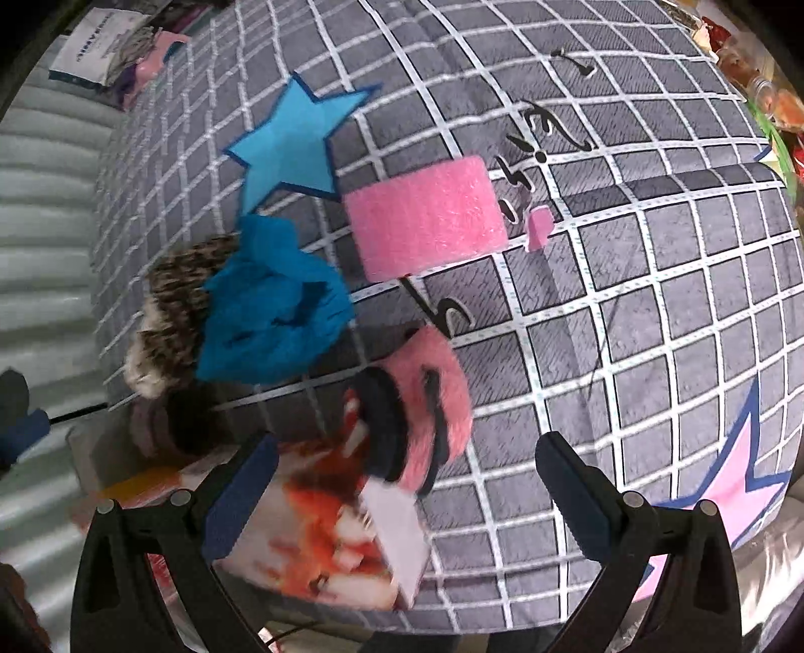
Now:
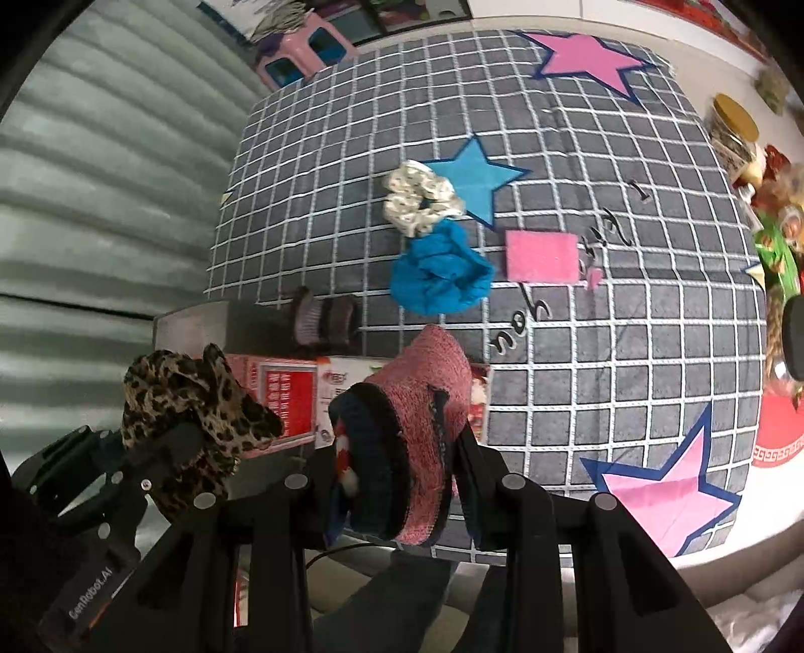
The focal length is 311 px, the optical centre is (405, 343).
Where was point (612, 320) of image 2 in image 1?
[591, 296]
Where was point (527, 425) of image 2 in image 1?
[481, 499]
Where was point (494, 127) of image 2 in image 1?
[318, 52]
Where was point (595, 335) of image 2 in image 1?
[565, 332]
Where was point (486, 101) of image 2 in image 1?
[308, 28]
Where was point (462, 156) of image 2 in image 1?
[279, 110]
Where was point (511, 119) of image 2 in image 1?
[343, 33]
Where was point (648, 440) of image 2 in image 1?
[677, 463]
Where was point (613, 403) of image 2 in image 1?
[617, 433]
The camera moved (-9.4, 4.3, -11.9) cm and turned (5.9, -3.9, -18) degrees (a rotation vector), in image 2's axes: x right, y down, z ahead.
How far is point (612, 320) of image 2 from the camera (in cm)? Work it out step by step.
Same point in image 1: (591, 296)
Lens distortion: too large to triangulate
Depth by eye ≈ 25.0 cm
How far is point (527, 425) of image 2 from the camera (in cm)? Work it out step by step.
Same point in image 1: (481, 499)
Lens distortion: too large to triangulate
Depth by eye ≈ 27.3 cm
